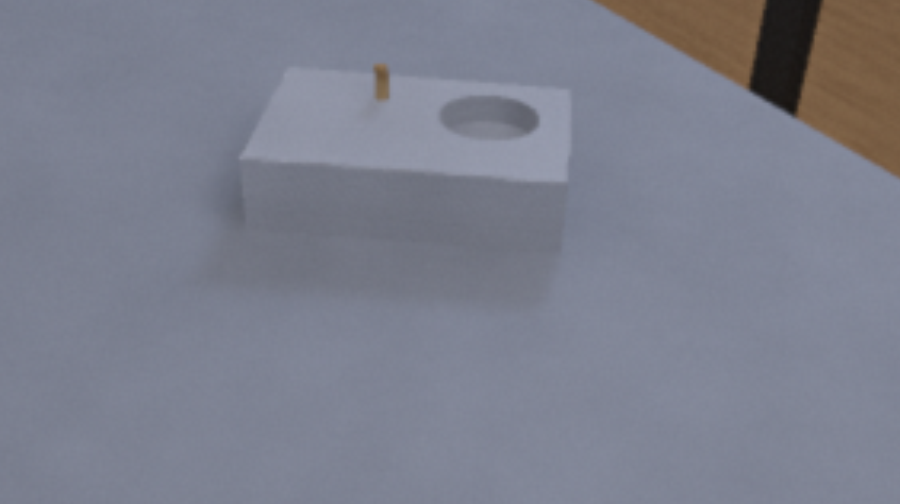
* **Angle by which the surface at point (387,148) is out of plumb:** 90°
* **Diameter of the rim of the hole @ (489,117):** 3.5 cm
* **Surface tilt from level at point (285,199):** 90°
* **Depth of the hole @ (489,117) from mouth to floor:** 1.0 cm
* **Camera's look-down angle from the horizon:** 33°
